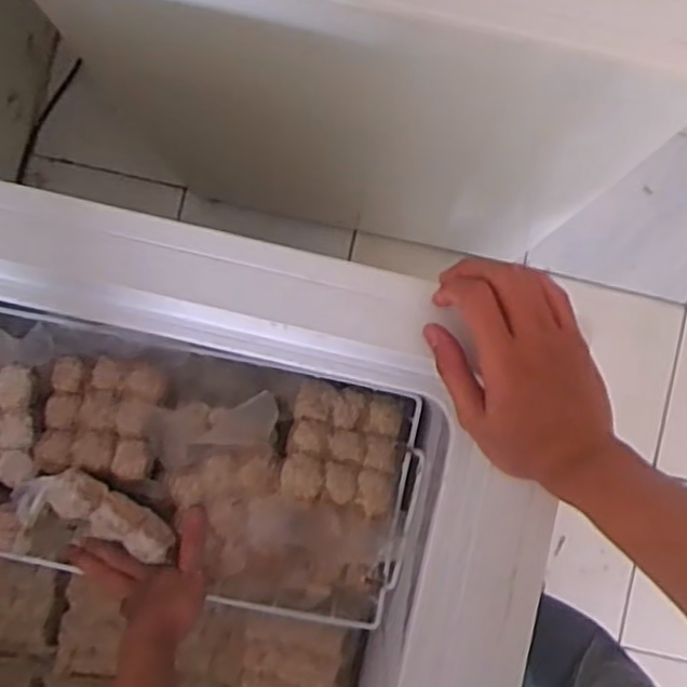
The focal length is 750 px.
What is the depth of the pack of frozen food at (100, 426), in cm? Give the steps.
Edges: (43, 405), (159, 405)
Actual size ≈ 11.1 cm
Size in the image = 159 - 43 = 116 px
Depth = focal length × actual size / size in the image = 750 × 11.1 / 116 = 71.8 cm
